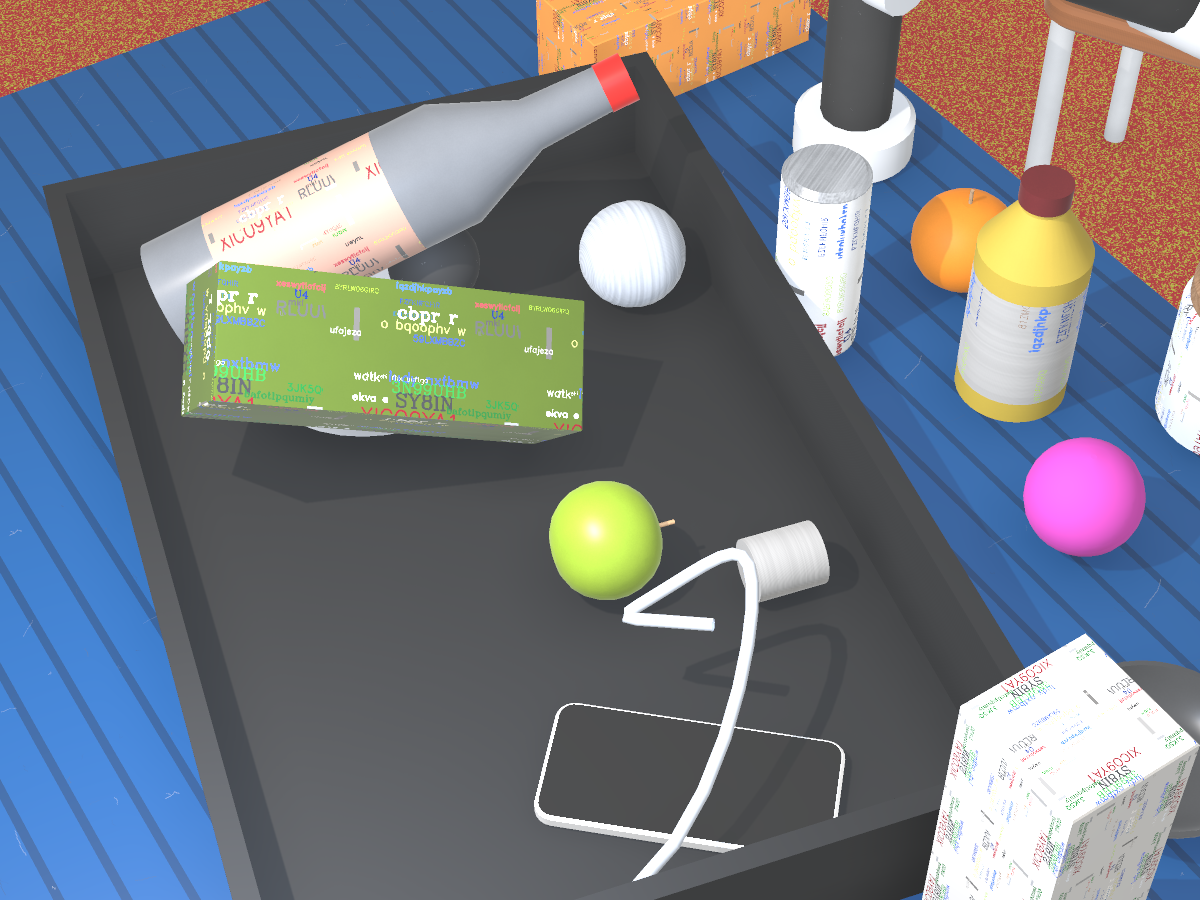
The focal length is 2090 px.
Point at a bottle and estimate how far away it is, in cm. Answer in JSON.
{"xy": [1025, 302], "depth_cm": 118.7}
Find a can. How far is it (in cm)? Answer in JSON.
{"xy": [825, 236], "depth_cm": 121.5}
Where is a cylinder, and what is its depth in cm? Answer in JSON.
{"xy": [787, 559], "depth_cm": 114.0}
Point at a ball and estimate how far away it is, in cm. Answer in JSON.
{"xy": [1084, 497], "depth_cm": 113.9}
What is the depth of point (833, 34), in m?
1.349
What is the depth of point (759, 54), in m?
1.497
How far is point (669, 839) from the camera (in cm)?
101.9
